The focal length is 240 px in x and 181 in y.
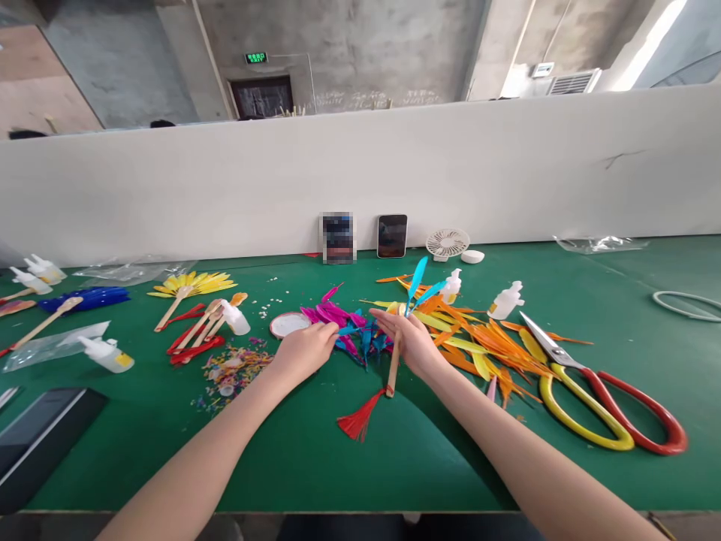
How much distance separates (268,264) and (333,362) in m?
0.419

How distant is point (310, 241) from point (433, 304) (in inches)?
15.54

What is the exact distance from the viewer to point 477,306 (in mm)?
493

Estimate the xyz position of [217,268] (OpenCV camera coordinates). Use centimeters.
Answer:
(-40.3, -0.9, 63.3)

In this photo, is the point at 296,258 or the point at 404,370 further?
the point at 296,258

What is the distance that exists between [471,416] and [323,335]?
0.191m

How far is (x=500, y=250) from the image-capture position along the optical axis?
0.723m

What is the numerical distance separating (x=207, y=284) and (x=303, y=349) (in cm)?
39.8

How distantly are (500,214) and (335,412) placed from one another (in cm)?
76.3

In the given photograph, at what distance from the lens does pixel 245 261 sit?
67.1 centimetres

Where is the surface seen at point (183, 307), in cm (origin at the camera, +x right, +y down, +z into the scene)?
(-38.1, 10.6, 47.0)

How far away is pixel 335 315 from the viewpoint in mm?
450

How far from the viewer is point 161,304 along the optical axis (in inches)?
19.24

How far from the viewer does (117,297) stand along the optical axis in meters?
0.504

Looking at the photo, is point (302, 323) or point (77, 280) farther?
point (77, 280)

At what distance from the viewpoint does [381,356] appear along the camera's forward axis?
0.369 m

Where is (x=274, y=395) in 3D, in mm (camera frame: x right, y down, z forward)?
(-98, 190, 262)

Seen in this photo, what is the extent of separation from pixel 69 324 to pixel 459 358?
0.752 m

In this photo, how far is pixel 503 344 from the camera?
39.9 cm

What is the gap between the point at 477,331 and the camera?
419mm

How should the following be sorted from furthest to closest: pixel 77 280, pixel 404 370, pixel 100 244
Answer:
1. pixel 100 244
2. pixel 77 280
3. pixel 404 370

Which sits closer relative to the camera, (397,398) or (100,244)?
(397,398)

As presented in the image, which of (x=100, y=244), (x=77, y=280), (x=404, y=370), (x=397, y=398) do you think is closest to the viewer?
(x=397, y=398)
